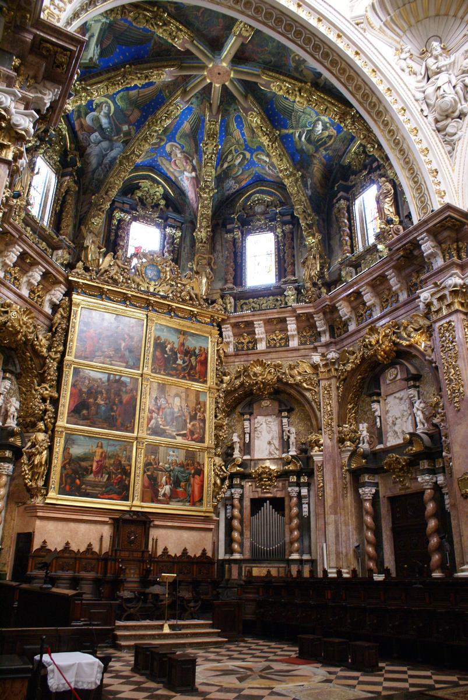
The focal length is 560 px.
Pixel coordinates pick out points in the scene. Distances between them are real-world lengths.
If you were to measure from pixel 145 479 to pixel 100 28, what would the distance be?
43.1 ft

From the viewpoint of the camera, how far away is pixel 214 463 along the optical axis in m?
18.0

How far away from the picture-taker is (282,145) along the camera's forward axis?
64.5 ft

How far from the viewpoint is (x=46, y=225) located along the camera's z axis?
17516 mm

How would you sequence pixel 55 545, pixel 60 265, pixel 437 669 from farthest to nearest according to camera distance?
pixel 60 265
pixel 55 545
pixel 437 669

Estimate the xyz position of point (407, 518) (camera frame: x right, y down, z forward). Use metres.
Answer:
(4.64, 4.51, 15.02)

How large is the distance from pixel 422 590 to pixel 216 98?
1612cm

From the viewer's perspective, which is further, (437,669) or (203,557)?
(203,557)

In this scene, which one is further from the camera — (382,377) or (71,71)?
(382,377)

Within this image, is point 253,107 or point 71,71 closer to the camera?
point 71,71

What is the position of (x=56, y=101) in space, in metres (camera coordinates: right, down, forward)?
(-3.36, -4.71, 10.61)

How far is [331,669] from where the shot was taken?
970 cm

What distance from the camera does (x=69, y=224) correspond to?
18219mm

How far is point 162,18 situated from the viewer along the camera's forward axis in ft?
53.3

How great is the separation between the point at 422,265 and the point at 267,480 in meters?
8.22

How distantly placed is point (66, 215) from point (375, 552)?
45.7 feet

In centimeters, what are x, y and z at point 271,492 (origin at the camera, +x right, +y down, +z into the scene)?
(123, 464, 1823)

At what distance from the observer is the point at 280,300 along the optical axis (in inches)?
788

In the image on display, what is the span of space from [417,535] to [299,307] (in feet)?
26.3

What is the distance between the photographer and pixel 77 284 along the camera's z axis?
17.2m

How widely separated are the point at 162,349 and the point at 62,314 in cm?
336

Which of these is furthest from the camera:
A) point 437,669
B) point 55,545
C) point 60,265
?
point 60,265

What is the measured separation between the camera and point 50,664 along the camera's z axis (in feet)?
19.6
